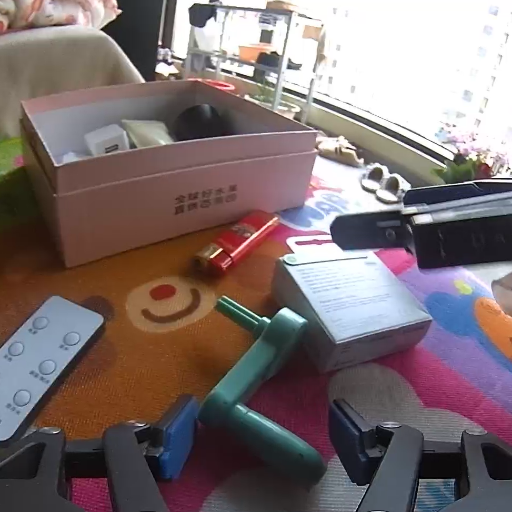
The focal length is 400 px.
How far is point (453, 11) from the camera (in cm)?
150.9
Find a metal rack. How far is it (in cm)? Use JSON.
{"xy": [224, 13], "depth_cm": 205.1}
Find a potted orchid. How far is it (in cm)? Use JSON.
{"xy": [481, 158], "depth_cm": 135.0}
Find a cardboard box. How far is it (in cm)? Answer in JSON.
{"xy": [361, 314], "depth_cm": 19.5}
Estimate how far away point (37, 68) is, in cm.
35.0
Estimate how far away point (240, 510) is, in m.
0.138
